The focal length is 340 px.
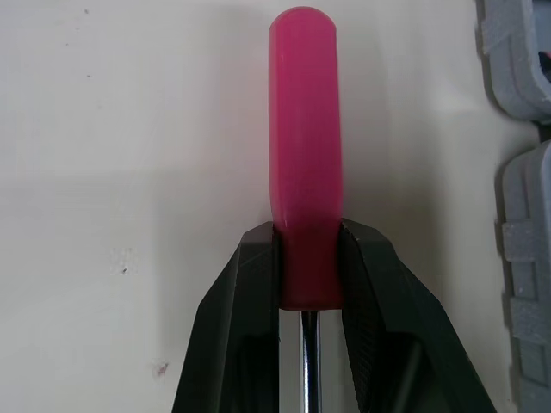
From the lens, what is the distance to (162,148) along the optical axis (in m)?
0.102

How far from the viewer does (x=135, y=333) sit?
0.094 meters

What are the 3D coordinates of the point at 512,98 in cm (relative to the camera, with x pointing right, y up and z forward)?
(8.4, 3.9, 12.1)

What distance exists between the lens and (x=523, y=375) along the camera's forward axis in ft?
0.372

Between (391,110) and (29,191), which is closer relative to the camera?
(29,191)

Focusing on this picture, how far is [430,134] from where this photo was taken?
0.394 ft

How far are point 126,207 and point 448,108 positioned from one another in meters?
0.115

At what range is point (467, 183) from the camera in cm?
12.0

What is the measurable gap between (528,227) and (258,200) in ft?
0.295

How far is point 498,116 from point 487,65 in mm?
20

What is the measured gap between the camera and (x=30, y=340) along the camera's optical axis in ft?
0.292

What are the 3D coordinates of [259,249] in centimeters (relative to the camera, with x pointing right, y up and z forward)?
(-0.4, -1.0, 7.6)

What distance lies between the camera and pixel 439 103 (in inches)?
4.83

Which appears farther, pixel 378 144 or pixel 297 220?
pixel 378 144

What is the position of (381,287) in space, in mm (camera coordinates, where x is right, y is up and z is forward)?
(20, -16, 65)

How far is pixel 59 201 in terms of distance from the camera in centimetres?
9.5

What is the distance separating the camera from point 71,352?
91 millimetres

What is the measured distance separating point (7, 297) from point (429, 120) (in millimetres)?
142

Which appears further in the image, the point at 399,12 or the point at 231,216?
the point at 399,12

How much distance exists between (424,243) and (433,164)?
2.8cm

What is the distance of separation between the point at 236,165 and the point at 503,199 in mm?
97
